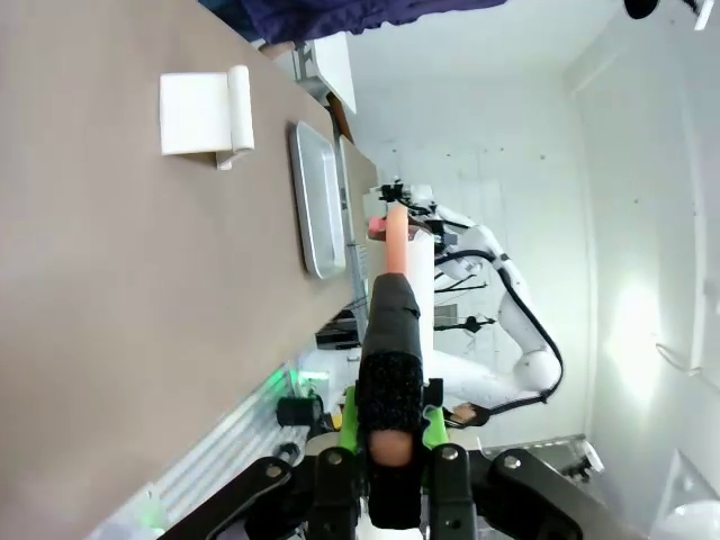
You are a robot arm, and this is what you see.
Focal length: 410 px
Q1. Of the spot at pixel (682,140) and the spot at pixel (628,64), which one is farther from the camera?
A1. spot at pixel (628,64)

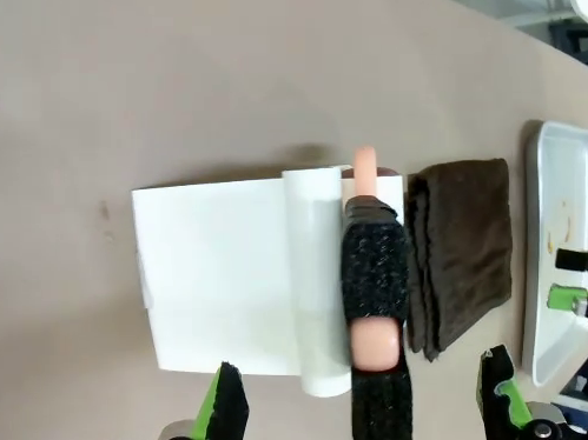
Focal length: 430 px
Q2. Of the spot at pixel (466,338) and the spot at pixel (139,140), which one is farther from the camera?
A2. spot at pixel (466,338)

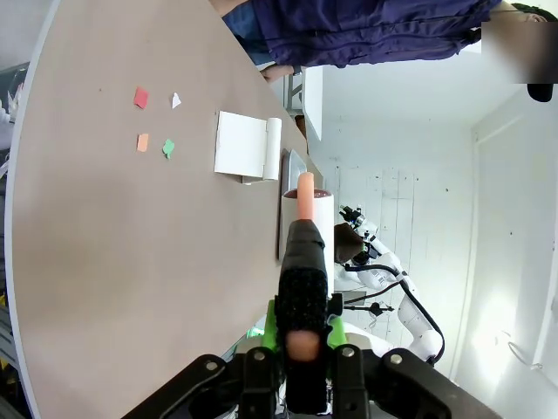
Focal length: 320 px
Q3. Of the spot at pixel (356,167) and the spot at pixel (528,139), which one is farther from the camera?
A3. spot at pixel (356,167)

